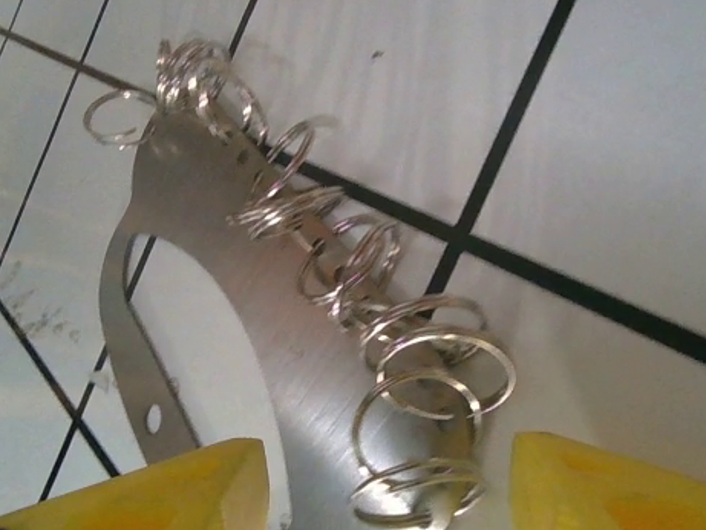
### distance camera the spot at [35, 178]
25.1 centimeters

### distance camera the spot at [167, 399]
16.5 centimeters

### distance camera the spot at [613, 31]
10.4 centimeters

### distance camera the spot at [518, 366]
10.4 centimeters

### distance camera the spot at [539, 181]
10.8 centimeters

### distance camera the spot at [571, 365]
9.8 centimeters

